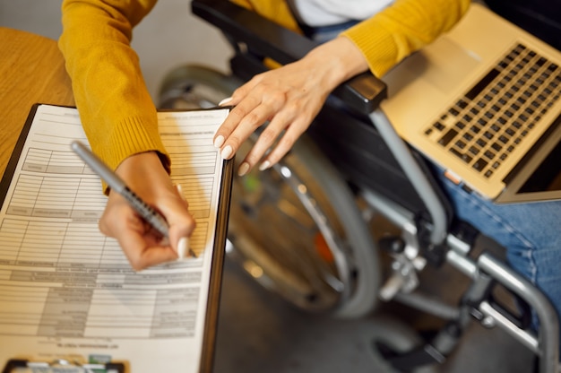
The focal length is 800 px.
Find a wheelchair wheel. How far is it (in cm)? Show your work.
Position in the image: (291, 217)
Opposite edges: (180, 68), (363, 314)
Span in the image = √((363 − 180)² + (314 − 68)²) = 307 px
Real span ≈ 53.6 cm
Distance = focal length × real span / span in the image = 800 × 53.6 / 307 = 139.7 cm
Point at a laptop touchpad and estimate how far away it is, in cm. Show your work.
Position in the image: (442, 65)
Opposite edges: (403, 65), (477, 64)
Span in the image = √((477 − 403)² + (65 − 64)²) = 74 px
Real span ≈ 9.2 cm
Distance = focal length × real span / span in the image = 800 × 9.2 / 74 = 99.5 cm
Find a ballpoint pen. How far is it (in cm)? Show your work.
Position in the image: (123, 190)
Opposite edges: (73, 142), (195, 256)
Span in the image = √((195 − 73)² + (256 − 142)²) = 167 px
Real span ≈ 13.8 cm
Distance = focal length × real span / span in the image = 800 × 13.8 / 167 = 66.1 cm
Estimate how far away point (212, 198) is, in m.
0.729
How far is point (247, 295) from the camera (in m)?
1.476
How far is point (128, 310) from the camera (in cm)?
67.2
